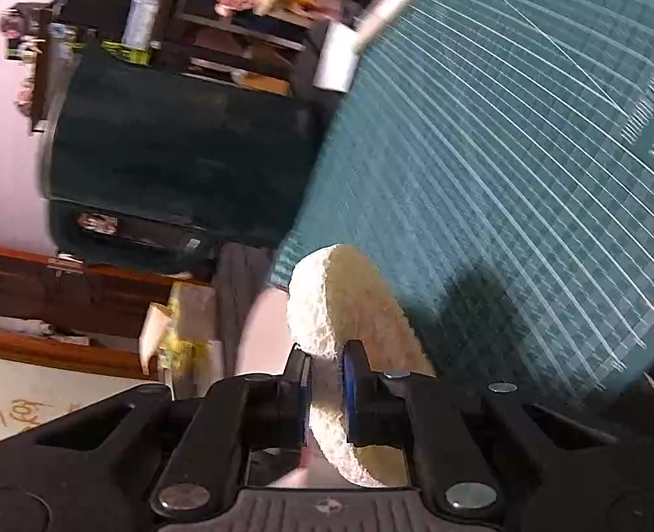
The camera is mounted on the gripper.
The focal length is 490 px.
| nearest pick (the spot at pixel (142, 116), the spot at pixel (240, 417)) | The spot at pixel (240, 417). |
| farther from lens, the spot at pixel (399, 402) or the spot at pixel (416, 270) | The spot at pixel (416, 270). |
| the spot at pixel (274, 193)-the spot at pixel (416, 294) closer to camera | The spot at pixel (416, 294). |
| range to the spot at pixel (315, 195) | 39.3 cm. |
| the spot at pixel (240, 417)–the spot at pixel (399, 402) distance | 3.1 cm. |
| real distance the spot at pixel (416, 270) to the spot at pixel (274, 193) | 19.9 cm. |
